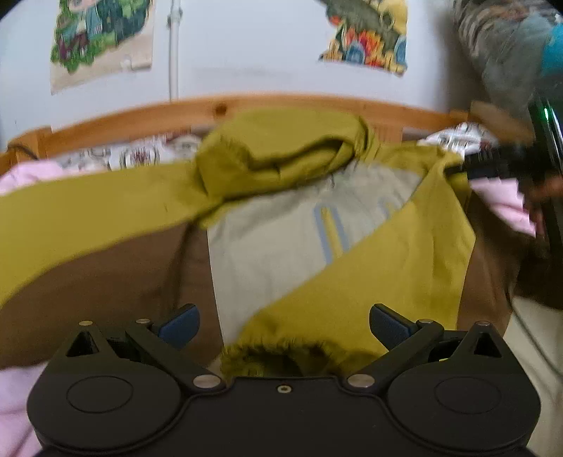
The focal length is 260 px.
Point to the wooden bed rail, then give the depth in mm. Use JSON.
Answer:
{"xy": [218, 109], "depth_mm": 421}

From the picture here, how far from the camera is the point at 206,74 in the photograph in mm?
439

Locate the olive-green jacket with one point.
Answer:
[369,274]

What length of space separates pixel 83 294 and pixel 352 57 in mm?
642

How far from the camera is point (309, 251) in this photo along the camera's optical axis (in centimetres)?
29.8

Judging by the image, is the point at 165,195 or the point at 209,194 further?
the point at 209,194

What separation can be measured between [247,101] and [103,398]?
18.98 inches

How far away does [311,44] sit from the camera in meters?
0.449

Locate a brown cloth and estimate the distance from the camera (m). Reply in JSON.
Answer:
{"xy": [106, 281], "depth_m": 0.174}

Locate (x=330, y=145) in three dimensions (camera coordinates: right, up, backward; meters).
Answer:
(0.071, 0.149, -0.386)

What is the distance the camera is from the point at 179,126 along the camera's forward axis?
416 millimetres

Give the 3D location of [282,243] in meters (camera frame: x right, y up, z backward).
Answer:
(-0.002, -0.003, -0.303)

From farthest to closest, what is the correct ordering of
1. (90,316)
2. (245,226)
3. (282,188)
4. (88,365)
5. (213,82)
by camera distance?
(213,82)
(282,188)
(245,226)
(90,316)
(88,365)

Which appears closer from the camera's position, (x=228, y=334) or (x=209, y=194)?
(x=228, y=334)

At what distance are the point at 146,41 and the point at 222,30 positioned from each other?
0.525 ft

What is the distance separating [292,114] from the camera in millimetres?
404

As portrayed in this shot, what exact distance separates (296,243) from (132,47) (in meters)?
0.516

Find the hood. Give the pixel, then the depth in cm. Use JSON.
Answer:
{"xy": [282, 155], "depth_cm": 34.3}

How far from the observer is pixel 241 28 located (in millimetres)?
402

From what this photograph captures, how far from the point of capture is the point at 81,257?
0.174m

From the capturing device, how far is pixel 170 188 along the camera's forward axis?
0.298 m
